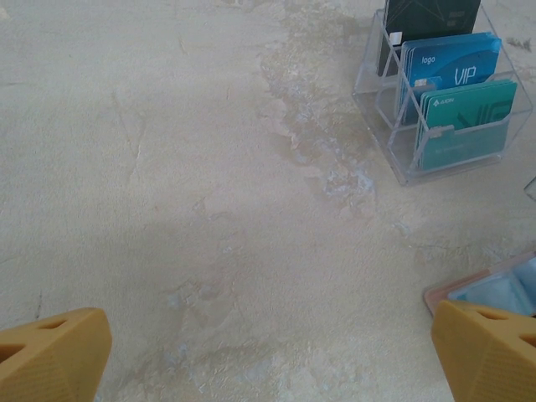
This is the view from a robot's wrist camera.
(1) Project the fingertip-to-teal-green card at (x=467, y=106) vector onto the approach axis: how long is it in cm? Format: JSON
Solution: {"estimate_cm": 17.9}
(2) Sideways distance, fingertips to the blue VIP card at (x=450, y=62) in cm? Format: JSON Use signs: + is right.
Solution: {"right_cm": 13.8}
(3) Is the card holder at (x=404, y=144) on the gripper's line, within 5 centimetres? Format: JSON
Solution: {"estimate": false}
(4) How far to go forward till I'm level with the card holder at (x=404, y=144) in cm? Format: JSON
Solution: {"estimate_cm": 19.1}
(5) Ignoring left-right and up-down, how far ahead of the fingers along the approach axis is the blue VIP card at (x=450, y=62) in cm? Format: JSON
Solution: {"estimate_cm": 19.5}
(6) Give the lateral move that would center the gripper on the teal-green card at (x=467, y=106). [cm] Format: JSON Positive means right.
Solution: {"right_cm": 14.9}
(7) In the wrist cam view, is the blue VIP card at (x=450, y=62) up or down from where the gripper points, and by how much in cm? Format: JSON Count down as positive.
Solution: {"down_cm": -5.8}
